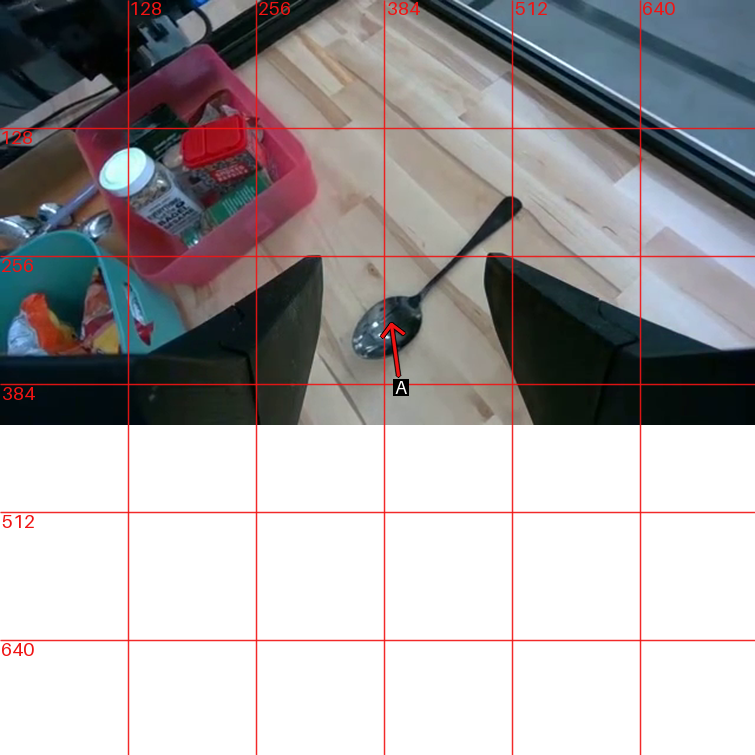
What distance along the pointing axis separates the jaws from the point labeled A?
17.6 cm.
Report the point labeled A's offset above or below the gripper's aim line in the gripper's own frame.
Down by 14.9 cm.
